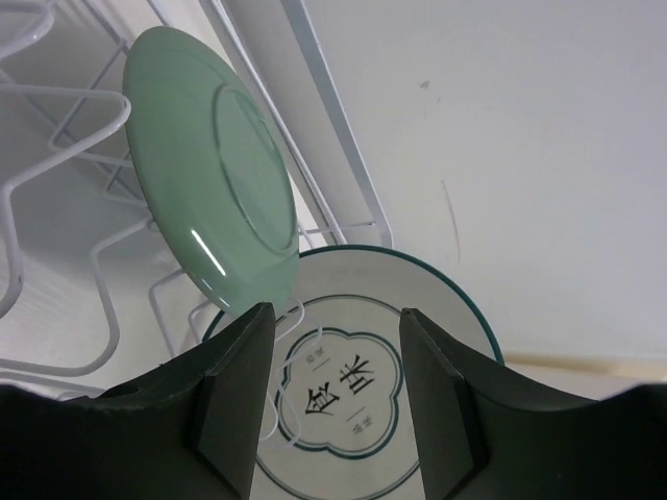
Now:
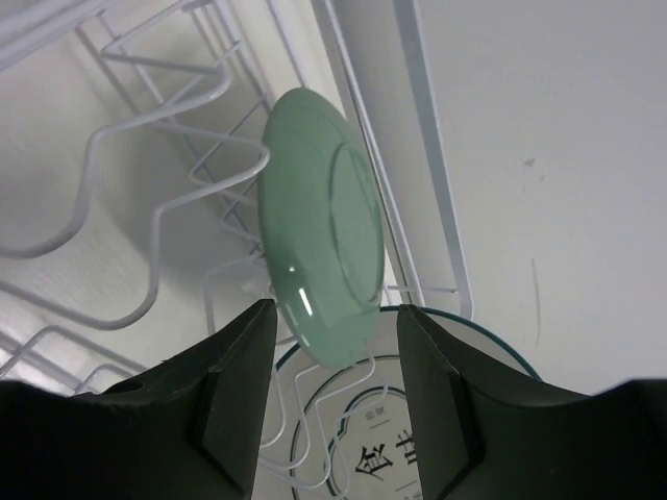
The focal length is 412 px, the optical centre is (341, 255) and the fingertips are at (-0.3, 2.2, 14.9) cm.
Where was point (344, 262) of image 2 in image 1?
[248, 214]
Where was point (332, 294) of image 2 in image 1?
[244, 249]
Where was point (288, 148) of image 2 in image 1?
[158, 97]
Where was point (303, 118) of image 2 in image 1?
[169, 60]
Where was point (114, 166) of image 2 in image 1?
out of view
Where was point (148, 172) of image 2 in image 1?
out of view
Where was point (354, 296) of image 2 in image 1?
[267, 246]
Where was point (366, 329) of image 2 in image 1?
[287, 277]
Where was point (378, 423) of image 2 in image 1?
[320, 364]
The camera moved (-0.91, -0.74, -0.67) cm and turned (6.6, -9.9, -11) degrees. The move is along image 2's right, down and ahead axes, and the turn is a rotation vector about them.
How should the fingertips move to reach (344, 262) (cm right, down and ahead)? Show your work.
Same point in image 1: (248, 214)
Lens distortion: small
Without the rotation = (248, 214) rotated by (-6.6, 9.9, 11) degrees = (325, 252)
Parallax in x = 325 − 344 = -19 px
Pixels from centre = 325 − 341 = -16 px
Depth = (focal length × move right − pixels from centre × move ahead) / parallax = (412 × (-0.91) − (-16) × (-0.67)) / (-19) = (-374.92 − 10.72) / (-19) = -385.64 / (-19) = 20.3 cm
Right of the camera = (x − centre x) × depth / focal length = (344 − 341) × 20.3 / 412 = 0.1 cm
Down from the camera = (y − centre y) × depth / focal length = (262 − 255) × 20.3 / 412 = 0.3 cm
Offset = (right, down, depth) − fingertips = (0.1, 0.3, 20.3) − (-0.3, 2.2, 14.9) = (0.4, -1.9, 5.4) cm
Between the fingers? no
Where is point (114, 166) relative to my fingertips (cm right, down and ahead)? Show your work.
Same point in image 1: out of view, so can't triangulate
Depth by eye ≈ 19.3 cm
Right of the camera ≈ -10.8 cm
Down from the camera ≈ -4.2 cm
Offset = (right, down, depth) − fingertips = (-10.8, -4.2, 19.3) − (-0.3, 2.2, 14.9) = (-10.5, -6.4, 4.4) cm
Between the fingers? no
